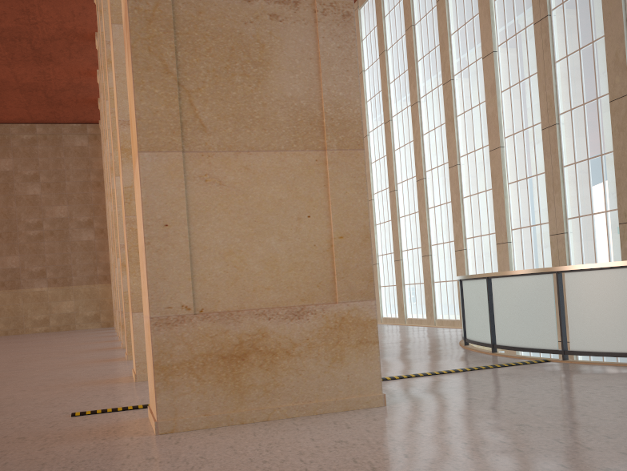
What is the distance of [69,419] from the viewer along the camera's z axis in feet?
34.4

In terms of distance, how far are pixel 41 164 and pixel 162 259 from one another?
55.5m

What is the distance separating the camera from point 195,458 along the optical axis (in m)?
7.17

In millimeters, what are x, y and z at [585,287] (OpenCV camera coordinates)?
(4863, 923, 12551)

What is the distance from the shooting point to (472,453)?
6.48 metres

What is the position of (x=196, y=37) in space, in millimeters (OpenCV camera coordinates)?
(-1506, -2539, 9350)

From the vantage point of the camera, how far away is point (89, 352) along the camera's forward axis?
26488 mm

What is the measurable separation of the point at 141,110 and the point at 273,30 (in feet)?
6.88

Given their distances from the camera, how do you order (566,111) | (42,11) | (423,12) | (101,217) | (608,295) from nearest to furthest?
(608,295), (566,111), (423,12), (42,11), (101,217)

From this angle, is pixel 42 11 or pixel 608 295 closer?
pixel 608 295

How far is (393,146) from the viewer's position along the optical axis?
117ft

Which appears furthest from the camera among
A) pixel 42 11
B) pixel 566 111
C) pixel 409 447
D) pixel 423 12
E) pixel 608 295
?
pixel 42 11

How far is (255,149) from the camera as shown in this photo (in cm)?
942

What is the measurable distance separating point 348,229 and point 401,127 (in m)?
26.0

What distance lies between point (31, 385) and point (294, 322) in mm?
9238

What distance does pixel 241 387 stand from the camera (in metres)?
9.03

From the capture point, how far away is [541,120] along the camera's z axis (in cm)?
2358

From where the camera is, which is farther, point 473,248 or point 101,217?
point 101,217

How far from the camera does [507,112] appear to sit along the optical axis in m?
25.8

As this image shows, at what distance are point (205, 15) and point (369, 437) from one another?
18.8 ft

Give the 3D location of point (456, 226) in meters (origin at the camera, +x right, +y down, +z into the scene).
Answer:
(5.96, -0.38, 29.51)

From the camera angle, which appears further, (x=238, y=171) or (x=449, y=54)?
(x=449, y=54)

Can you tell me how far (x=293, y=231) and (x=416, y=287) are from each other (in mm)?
25115
